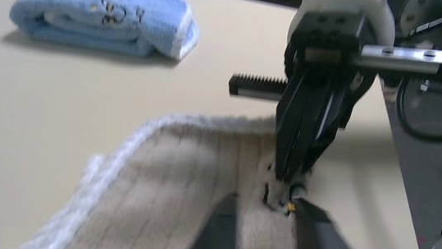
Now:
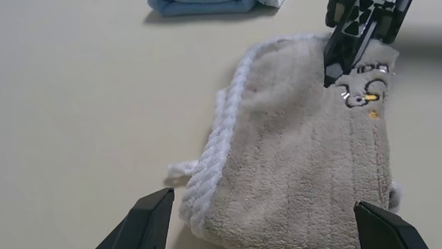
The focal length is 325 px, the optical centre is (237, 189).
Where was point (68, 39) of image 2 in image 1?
out of view
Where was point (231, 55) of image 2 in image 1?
[112, 102]
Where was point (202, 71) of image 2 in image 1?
[68, 114]
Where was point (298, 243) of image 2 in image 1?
out of view
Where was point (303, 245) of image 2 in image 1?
out of view
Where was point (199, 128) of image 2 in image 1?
[40, 195]
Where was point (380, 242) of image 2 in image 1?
on the gripper
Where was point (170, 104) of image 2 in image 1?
[4, 153]
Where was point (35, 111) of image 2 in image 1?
out of view
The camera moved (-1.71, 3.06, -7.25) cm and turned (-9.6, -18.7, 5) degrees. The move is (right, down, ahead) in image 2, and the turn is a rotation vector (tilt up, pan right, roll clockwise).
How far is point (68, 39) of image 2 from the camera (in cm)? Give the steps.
Same point in image 1: out of view, so can't triangulate
Depth ~ 43.0 cm
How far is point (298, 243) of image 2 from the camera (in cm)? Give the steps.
Same point in image 1: out of view, so can't triangulate
Depth ~ 19.1 cm
